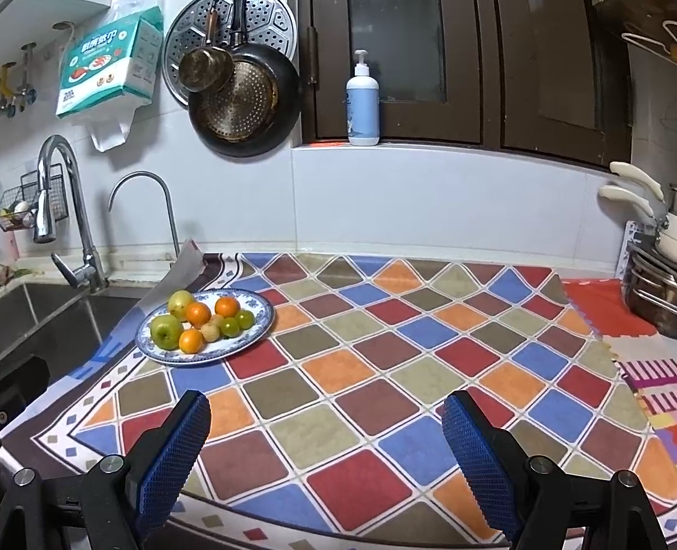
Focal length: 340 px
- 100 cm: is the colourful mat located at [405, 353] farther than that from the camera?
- no
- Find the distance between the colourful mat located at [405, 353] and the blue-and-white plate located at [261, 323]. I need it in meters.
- 0.21 m
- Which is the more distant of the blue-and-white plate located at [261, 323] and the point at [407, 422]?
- the blue-and-white plate located at [261, 323]
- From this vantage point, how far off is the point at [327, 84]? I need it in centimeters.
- 61 cm
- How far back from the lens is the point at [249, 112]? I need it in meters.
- 0.55 m
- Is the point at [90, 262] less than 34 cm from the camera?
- no
